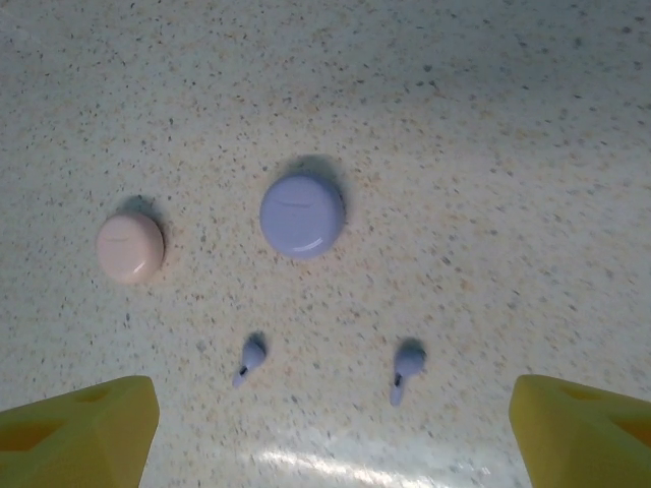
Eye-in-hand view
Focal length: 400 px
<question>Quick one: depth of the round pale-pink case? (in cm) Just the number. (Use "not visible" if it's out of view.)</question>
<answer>25.8</answer>
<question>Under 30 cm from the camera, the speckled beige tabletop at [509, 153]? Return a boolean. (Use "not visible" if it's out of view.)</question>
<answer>true</answer>
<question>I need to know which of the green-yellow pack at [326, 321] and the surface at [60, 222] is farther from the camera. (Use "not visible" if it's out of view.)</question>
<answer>not visible</answer>
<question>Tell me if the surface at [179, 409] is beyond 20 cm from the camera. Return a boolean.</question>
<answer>true</answer>
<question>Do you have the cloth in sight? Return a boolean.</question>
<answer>false</answer>
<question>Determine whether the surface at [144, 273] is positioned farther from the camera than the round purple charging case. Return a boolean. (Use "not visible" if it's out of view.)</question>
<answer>true</answer>
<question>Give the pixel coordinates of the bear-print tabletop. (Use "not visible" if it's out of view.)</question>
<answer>not visible</answer>
